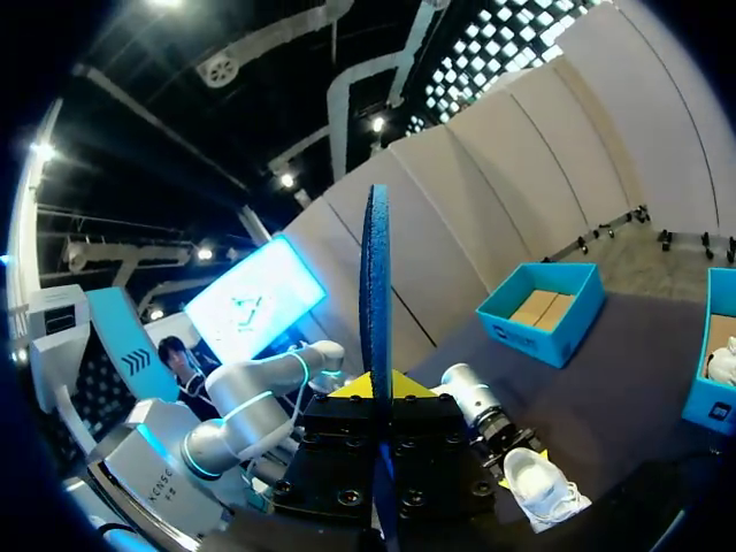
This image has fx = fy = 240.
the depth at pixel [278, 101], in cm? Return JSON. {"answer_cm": 314.0}
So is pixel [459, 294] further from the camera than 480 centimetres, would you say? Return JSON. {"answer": false}
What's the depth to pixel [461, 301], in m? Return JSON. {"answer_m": 2.051}
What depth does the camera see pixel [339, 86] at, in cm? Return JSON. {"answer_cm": 346.5}
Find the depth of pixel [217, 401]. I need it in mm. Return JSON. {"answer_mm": 335}
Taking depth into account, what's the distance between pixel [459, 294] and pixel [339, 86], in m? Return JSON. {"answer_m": 4.396}
